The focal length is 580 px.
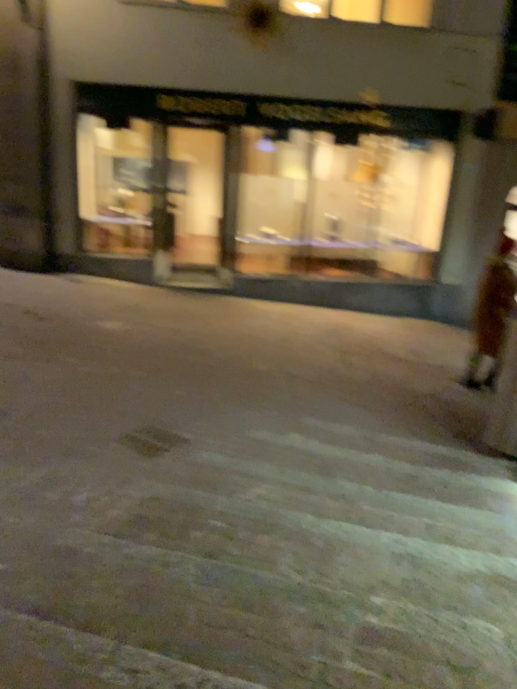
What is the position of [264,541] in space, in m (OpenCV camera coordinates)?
(0.03, 0.94, 2.67)

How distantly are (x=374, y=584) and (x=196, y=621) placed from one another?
2.54 feet

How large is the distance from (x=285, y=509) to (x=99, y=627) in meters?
1.30

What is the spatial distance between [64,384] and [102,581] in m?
2.54

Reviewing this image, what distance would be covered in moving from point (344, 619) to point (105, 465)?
175cm

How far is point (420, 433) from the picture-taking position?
16.1ft

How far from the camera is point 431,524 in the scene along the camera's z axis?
3062 mm

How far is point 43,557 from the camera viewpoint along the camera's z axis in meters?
2.37

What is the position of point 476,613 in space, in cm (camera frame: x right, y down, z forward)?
(84, 107, 223)

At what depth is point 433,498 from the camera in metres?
3.49

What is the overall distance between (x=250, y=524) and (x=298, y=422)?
6.33 feet

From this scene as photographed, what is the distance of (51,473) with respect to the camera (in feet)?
10.4

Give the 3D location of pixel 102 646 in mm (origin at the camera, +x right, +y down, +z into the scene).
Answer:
(-498, 992, 1857)

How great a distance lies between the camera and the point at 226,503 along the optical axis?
10.0 ft

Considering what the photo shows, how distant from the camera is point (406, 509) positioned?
10.7ft

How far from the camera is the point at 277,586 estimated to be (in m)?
2.30

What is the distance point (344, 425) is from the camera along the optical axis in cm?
481
